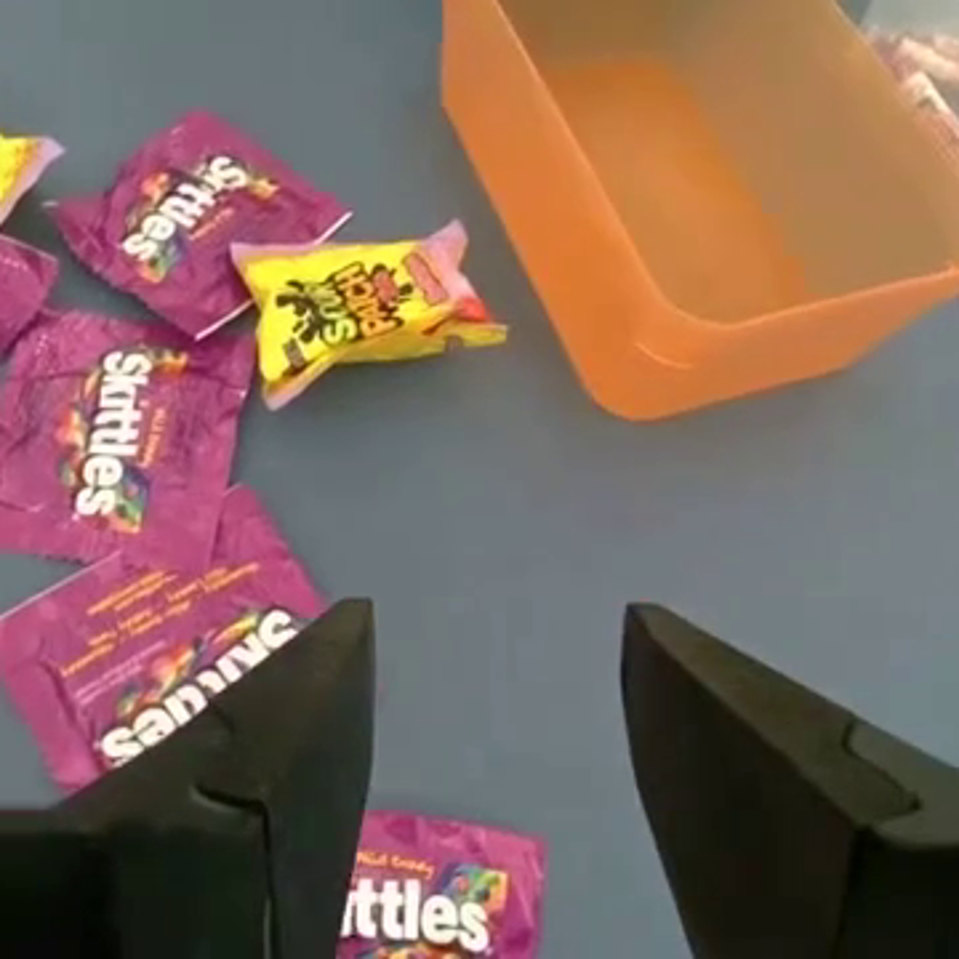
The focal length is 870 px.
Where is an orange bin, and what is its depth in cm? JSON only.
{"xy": [749, 222], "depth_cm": 33.7}
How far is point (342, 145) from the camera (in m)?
0.32
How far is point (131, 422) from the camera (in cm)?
25.7
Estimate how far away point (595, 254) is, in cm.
25.4
